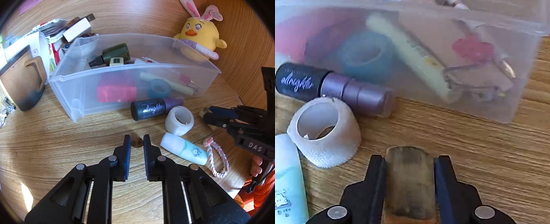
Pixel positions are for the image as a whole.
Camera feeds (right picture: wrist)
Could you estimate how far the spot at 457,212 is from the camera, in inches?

3.2in

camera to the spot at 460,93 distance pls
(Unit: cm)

14.1cm

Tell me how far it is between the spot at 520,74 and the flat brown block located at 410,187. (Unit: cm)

7.4cm

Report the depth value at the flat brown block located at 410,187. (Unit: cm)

11.6cm

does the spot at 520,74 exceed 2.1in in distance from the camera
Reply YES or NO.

YES

